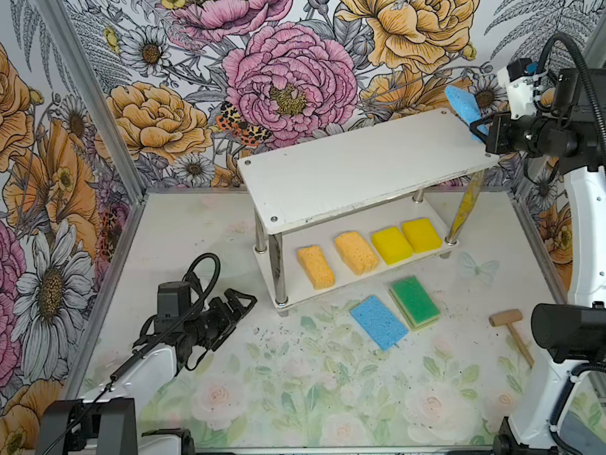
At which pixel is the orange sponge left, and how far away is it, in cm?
(312, 258), 96.5 cm
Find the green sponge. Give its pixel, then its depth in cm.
(418, 307), 94.1 cm
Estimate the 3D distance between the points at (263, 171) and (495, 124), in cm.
42.5
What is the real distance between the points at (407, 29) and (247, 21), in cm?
36.8
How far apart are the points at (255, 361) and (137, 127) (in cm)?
71.4
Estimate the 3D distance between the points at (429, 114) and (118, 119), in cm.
81.5
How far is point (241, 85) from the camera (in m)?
1.021
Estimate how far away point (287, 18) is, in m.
0.907
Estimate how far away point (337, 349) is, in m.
0.915
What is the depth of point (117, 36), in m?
0.925
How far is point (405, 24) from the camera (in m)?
0.916
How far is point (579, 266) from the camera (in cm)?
52.6
